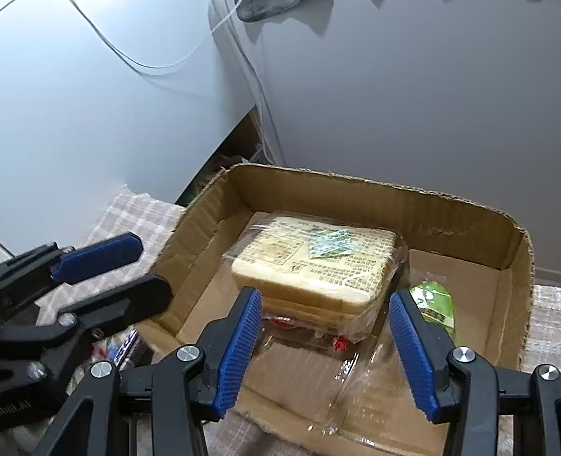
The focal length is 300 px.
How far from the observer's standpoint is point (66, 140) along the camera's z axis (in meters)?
0.38

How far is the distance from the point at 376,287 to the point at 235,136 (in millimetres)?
711

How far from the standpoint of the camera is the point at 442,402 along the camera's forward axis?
0.06m

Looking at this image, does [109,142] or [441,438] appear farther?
[109,142]

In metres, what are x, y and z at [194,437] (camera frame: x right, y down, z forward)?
(-0.020, 0.044, 0.052)

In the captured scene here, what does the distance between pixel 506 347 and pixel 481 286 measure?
6.4 centimetres

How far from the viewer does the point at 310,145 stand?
76.9cm

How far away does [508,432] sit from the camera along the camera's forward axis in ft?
0.40

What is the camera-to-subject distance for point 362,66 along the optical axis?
0.51 meters

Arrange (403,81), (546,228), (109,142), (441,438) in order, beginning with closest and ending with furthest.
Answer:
(441,438)
(109,142)
(403,81)
(546,228)

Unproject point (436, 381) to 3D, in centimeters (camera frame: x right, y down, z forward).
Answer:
(3.9, 4.0, 6.3)

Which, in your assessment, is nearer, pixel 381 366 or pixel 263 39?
pixel 381 366

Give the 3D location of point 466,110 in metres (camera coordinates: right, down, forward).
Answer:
(0.346, -0.222, 0.465)

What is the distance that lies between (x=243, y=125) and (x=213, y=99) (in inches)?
6.32

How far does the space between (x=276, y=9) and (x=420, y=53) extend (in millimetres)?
288

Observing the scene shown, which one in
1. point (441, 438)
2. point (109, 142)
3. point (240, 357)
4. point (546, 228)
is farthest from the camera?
point (546, 228)

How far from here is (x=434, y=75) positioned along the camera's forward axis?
447mm

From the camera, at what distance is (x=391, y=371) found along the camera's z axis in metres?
0.18

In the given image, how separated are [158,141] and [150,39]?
19.6 centimetres

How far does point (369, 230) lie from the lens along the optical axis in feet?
0.70

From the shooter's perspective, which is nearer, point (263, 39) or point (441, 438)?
point (441, 438)

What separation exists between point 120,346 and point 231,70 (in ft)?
2.01

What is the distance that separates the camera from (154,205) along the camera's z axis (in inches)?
15.37
